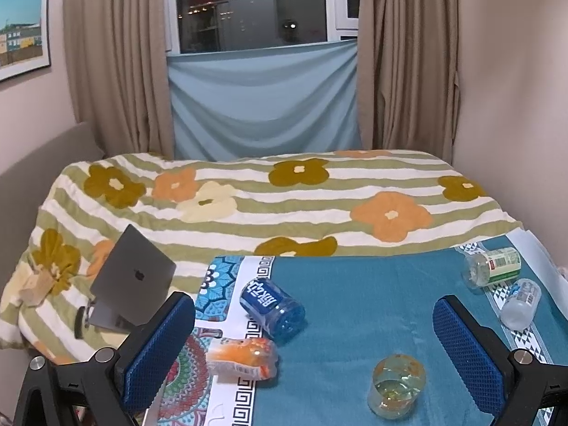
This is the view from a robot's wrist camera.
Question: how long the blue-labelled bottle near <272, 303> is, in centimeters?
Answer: 10.2 cm.

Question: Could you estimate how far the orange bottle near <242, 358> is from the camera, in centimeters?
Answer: Roughly 30.4 cm.

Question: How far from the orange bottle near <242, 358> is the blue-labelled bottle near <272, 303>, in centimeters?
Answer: Just about 9.1 cm.

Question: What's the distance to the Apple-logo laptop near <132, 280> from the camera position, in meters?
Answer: Estimated at 0.606 m.

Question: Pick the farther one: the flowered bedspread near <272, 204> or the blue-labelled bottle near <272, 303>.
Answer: the flowered bedspread

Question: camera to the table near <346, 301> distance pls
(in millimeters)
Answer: It's roughly 442 mm from the lens.

